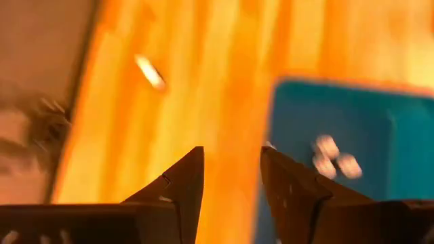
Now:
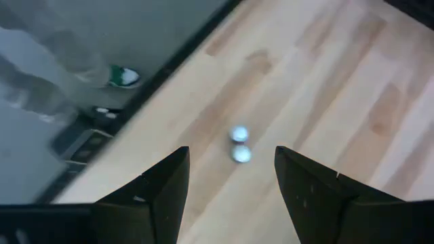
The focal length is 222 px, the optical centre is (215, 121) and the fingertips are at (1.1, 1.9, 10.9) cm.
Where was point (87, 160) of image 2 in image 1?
[60, 149]
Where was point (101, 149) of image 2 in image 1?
[68, 137]
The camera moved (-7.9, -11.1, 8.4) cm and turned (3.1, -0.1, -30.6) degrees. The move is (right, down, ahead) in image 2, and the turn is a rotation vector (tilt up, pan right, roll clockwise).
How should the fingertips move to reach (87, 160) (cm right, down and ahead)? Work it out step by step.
Same point in image 1: (60, 149)
Lens distortion: small
With the camera's turn undone = (60, 149) rotated by (-3.1, 0.1, 30.6) degrees = (65, 78)
Shift in y = 78 − 160 = -82 px
Pixels from centre = 78 − 121 = -43 px
Depth = (focal length × move down − pixels from centre × move ahead) ÷ shift = (222 × (-11.1) − (-43) × 8.4) ÷ (-82) = (-2464.2 − (-361.2)) ÷ (-82) = -2103 ÷ (-82) = 25.6 cm
Right of the camera = (x − centre x) × depth ÷ focal length = (87 − 215) × 25.6 ÷ 222 = -14.8 cm
Down from the camera = (y − centre y) × depth ÷ focal length = (160 − 121) × 25.6 ÷ 222 = 4.5 cm
Offset = (right, down, depth) − fingertips = (-14.8, 4.5, 25.6) − (1.1, 1.9, 10.9) = (-15.9, 2.6, 14.7) cm
If I closed now, would that point be between the fingertips? no
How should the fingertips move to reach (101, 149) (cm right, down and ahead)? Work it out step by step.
Same point in image 1: (68, 137)
Lens distortion: small
With the camera's turn undone = (68, 137) rotated by (-3.1, 0.1, 30.6) degrees = (78, 72)
Shift in y = 72 − 149 = -77 px
Pixels from centre = 72 − 121 = -49 px
Depth = (focal length × move down − pixels from centre × move ahead) ÷ shift = (222 × (-11.1) − (-49) × 8.4) ÷ (-77) = (-2464.2 − (-411.6)) ÷ (-77) = -2052.6 ÷ (-77) = 26.7 cm
Right of the camera = (x − centre x) × depth ÷ focal length = (101 − 215) × 26.7 ÷ 222 = -13.7 cm
Down from the camera = (y − centre y) × depth ÷ focal length = (149 − 121) × 26.7 ÷ 222 = 3.4 cm
Offset = (right, down, depth) − fingertips = (-13.7, 3.4, 26.7) − (1.1, 1.9, 10.9) = (-14.8, 1.5, 15.8) cm
If I closed now, would that point be between the fingertips? no
